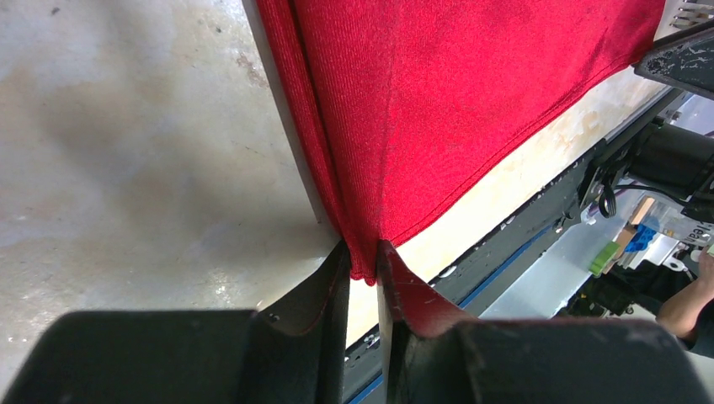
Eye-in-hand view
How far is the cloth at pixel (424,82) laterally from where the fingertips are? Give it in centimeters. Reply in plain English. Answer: Centering the tool tip on the cloth at pixel (424,82) calls for a sideways translation of 2.2 centimetres to the right.
